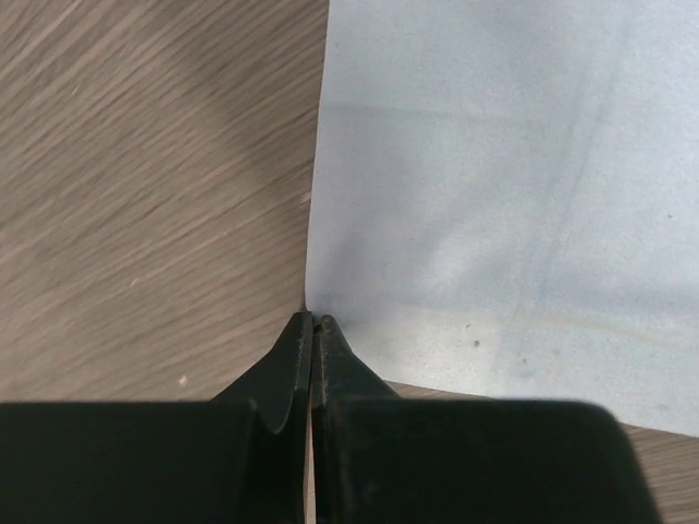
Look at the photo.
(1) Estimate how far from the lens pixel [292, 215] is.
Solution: 5.4 inches or so.
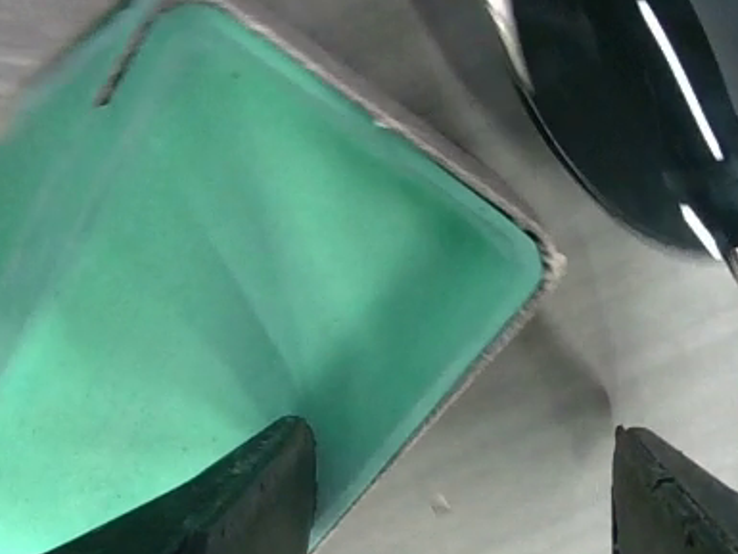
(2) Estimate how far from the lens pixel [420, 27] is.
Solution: 4.8 inches or so.
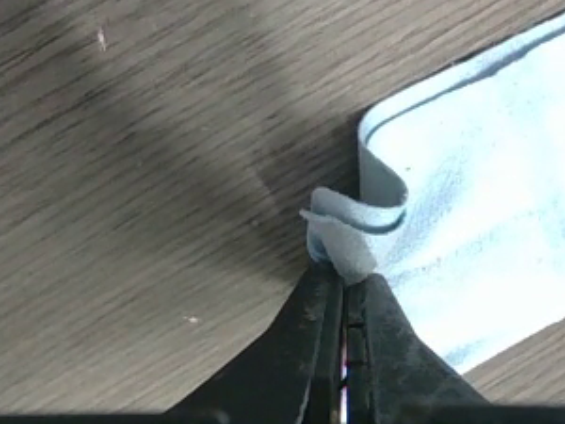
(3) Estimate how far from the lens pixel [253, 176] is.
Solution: 5.3 inches or so.
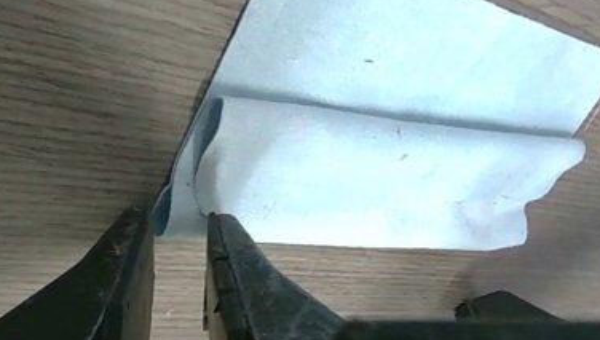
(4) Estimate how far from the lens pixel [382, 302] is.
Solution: 9.0 inches or so.
